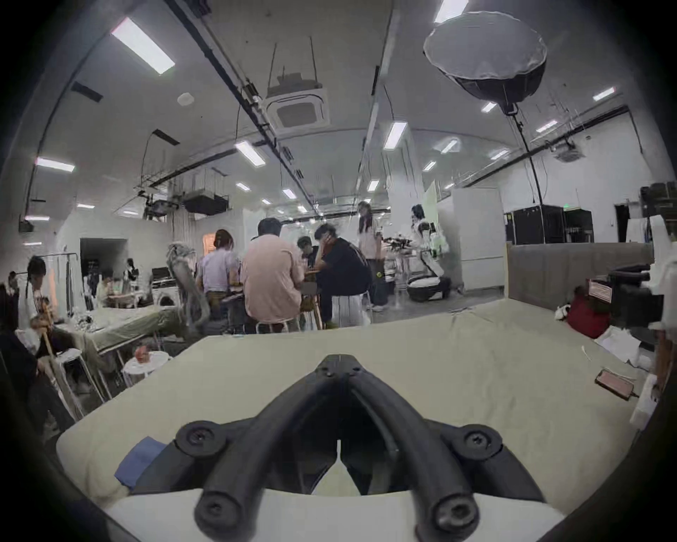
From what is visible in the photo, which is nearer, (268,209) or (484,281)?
(484,281)

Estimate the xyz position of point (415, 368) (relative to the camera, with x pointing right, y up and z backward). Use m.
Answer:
(0.257, -0.327, -0.597)

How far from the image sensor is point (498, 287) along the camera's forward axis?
2816 mm

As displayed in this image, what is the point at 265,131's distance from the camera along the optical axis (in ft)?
11.150

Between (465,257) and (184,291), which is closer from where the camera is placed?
(184,291)

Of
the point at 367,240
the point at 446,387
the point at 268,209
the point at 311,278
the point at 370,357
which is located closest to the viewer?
the point at 446,387

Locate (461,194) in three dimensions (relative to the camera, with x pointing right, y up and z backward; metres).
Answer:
(2.035, 1.286, -2.796)

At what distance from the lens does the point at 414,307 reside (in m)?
2.780

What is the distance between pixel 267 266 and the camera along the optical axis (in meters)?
1.369

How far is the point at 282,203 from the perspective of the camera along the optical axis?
25.432 ft

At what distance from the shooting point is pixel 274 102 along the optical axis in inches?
87.02

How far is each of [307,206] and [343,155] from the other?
2518 millimetres

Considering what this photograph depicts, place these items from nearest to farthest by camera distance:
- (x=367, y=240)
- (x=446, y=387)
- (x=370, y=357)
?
(x=446, y=387) < (x=370, y=357) < (x=367, y=240)

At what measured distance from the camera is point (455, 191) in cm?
280.6

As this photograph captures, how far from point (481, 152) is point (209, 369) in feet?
31.701

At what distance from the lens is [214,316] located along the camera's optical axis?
1535 millimetres

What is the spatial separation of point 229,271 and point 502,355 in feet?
6.336

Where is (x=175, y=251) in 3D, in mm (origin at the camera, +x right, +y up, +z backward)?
(-1349, 164, -1292)

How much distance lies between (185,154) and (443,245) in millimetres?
7268

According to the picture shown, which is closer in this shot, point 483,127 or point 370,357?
point 370,357

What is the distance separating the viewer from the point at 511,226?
3.334 meters

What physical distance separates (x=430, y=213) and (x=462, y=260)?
128.0 centimetres

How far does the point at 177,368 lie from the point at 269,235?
1.142m
